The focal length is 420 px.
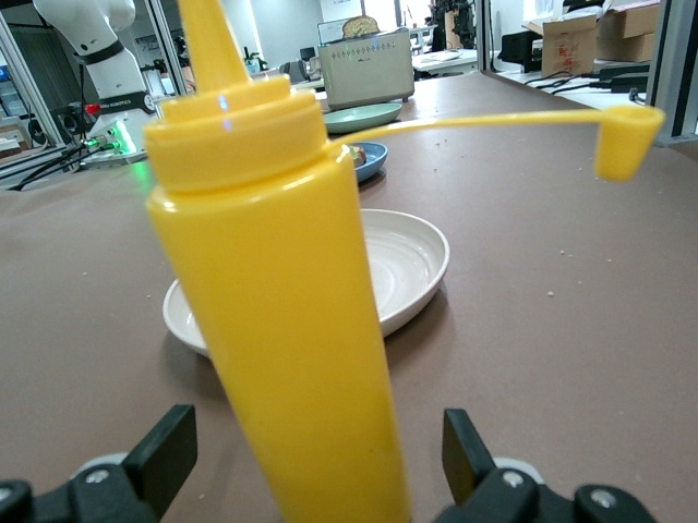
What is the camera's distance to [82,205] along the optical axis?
69.7 centimetres

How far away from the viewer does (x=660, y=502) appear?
144mm

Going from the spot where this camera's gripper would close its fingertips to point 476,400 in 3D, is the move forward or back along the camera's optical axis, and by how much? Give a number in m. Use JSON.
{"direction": "forward", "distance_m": 0.033}

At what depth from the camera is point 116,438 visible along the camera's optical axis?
0.701 feet

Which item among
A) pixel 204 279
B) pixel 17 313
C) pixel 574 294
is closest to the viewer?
pixel 204 279

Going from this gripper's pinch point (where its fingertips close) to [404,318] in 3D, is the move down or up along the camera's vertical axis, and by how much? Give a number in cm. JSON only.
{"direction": "up", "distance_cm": 3.0}

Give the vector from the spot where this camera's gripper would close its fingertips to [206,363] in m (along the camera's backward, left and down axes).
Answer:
(-0.093, 0.078, 0.002)

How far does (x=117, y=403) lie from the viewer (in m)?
0.238

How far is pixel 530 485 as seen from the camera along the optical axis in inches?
3.98

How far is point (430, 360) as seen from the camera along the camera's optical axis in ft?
0.742

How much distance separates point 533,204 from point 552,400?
245mm

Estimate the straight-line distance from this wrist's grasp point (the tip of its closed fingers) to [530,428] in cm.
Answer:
8.9

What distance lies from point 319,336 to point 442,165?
1.637 ft

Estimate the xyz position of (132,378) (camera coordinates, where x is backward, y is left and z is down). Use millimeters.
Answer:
(-256, 134, 71)

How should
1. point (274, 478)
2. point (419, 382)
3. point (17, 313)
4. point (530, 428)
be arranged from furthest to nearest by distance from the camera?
point (17, 313) > point (419, 382) > point (530, 428) > point (274, 478)

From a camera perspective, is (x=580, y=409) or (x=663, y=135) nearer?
(x=580, y=409)

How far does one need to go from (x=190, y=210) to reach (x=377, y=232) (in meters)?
0.283

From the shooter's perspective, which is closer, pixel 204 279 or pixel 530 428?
pixel 204 279

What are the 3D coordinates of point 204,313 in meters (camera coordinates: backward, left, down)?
(-0.089, 0.031, 0.011)

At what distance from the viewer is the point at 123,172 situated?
0.903 metres

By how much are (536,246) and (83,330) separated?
13.84 inches

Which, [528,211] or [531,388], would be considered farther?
[528,211]

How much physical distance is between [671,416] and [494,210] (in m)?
0.247

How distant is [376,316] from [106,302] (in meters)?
0.330

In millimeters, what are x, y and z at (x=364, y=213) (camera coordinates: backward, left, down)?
(-368, -11, -44)

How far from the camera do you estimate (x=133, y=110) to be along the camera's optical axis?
1.024 m

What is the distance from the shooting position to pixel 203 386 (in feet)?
0.783
